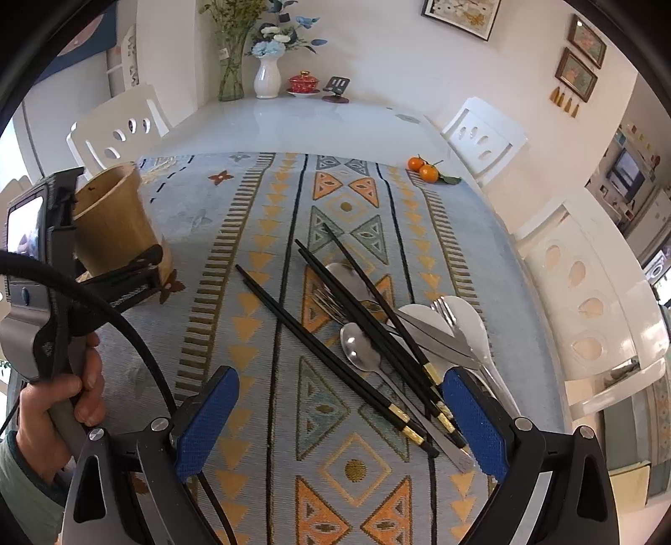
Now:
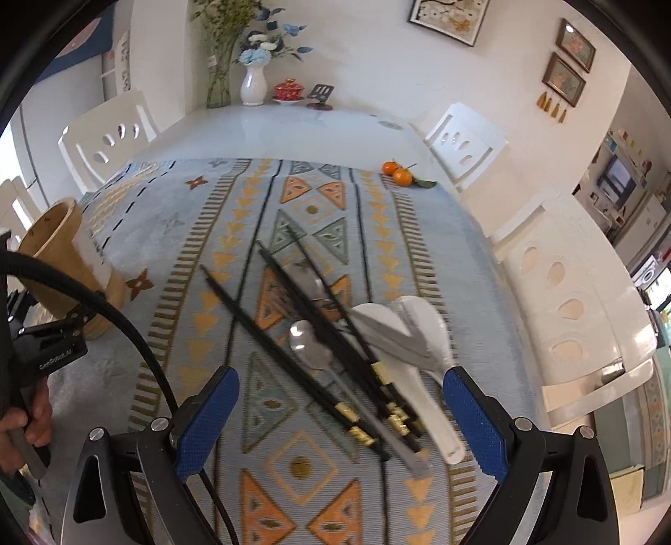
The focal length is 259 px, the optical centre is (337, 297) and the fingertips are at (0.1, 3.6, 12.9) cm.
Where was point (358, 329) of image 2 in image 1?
[405, 330]
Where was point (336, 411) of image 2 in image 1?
[389, 412]
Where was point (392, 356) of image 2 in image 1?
[438, 356]
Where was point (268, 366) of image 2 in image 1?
[318, 370]
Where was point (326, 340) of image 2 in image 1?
[374, 342]
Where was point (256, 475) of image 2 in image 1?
[310, 481]
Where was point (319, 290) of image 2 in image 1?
[364, 291]
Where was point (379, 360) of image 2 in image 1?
[429, 361]
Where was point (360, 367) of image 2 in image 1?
[409, 368]
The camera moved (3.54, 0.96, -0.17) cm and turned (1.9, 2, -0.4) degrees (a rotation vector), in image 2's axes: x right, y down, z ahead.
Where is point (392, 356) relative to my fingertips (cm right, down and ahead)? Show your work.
Match in image 1: (438, 356)
Lens distortion: too large to triangulate
Depth by eye ≈ 22.1 cm
Right of the camera ≈ 4.9 cm
Down from the camera ≈ 5.2 cm
Offset = (right, down, depth) - fingertips = (4.9, 5.2, 22.1) - (0.1, 3.6, 12.9) = (4.8, 1.6, 9.2) cm
If I closed now, would that point be between the fingertips? no
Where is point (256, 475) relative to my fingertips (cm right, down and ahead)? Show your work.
Match in image 1: (310, 481)
Lens distortion: too large to triangulate
Depth by eye ≈ 15.7 cm
Right of the camera ≈ -6.2 cm
Down from the camera ≈ 13.6 cm
Offset = (right, down, depth) - fingertips = (-6.2, 13.6, 15.7) - (0.1, 3.6, 12.9) = (-6.3, 10.0, 2.8) cm
If I closed now, would that point be between the fingertips? no
